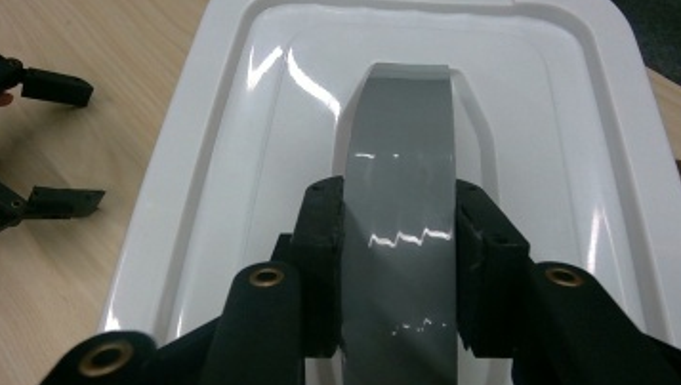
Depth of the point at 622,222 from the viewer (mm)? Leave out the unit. 123
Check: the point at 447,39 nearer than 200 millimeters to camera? Yes.
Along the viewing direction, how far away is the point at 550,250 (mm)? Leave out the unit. 123
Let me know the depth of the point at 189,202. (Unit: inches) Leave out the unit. 4.9
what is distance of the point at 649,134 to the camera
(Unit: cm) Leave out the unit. 13.3
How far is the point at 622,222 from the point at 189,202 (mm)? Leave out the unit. 131
